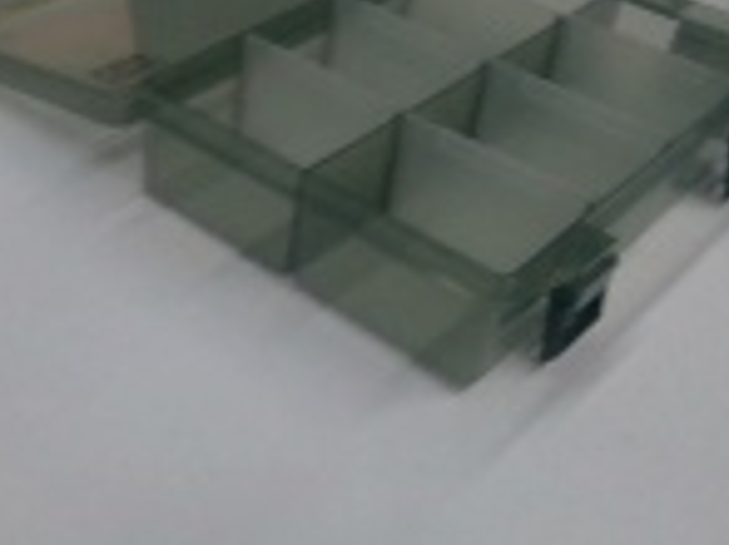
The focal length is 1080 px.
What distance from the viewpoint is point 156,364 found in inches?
11.57

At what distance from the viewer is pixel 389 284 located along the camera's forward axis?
11.86 inches

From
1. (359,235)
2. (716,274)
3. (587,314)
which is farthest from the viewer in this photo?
(716,274)

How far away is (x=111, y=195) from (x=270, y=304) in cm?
7.0

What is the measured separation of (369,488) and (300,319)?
62 millimetres

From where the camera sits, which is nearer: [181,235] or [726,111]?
[181,235]

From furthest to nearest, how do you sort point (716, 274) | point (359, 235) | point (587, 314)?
point (716, 274)
point (587, 314)
point (359, 235)

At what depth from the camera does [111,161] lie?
360 mm

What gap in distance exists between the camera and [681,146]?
344mm

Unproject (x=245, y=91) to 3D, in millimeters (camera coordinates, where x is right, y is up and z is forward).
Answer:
(-41, 61, 366)

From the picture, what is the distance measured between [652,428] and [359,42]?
0.17 m

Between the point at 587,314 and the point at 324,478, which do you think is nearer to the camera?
the point at 324,478

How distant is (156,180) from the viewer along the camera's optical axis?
0.34 meters

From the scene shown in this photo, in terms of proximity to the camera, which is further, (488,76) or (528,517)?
(488,76)

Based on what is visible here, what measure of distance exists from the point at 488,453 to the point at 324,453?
43 millimetres

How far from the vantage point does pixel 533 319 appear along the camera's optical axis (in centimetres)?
30.7

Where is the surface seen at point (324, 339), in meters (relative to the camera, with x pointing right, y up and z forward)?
(-0.012, -0.019, 0.312)

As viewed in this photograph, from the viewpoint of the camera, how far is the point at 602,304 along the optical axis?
325mm

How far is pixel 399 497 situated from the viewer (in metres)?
0.27

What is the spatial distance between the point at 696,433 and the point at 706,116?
0.11m

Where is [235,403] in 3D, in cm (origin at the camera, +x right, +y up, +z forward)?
(-3.5, -3.5, 28.8)

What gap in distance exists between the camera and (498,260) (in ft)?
1.10
